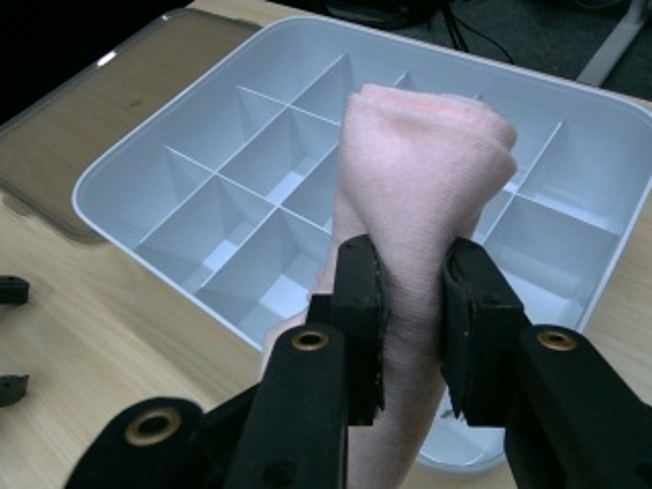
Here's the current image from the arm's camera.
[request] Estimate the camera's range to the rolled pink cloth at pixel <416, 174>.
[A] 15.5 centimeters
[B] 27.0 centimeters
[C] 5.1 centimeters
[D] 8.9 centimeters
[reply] D
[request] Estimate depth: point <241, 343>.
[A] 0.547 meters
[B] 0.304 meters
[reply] B
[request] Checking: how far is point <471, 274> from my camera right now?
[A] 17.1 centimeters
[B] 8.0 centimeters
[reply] B
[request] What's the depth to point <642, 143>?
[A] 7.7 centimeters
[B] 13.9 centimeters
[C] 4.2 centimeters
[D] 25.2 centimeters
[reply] D
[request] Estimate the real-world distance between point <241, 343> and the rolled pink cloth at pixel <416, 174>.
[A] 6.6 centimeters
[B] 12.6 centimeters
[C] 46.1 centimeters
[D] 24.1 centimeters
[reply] D
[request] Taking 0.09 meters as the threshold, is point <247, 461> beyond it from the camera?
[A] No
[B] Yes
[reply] A
